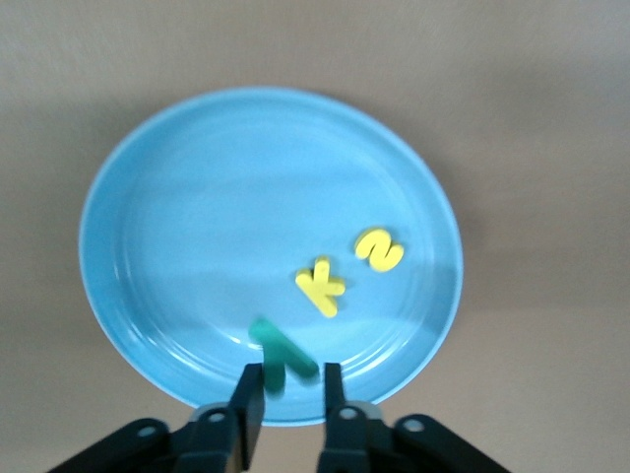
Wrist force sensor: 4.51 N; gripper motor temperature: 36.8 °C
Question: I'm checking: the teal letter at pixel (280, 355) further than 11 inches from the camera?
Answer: Nope

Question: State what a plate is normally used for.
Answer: Serving or holding food

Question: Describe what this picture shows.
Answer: A robot gripper is positioned over the edge of a round blue plate holding two yellow letter-like pieces and one teal-green piece, on a plain greyish-beige surface.

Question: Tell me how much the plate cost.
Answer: Can't tell from the photo

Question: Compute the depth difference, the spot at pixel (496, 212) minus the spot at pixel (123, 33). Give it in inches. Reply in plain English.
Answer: By about 1.3 inches.

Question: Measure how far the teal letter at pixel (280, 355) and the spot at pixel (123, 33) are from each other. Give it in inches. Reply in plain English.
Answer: My estimate is 6.3 inches.

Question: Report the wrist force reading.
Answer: 4.51 N

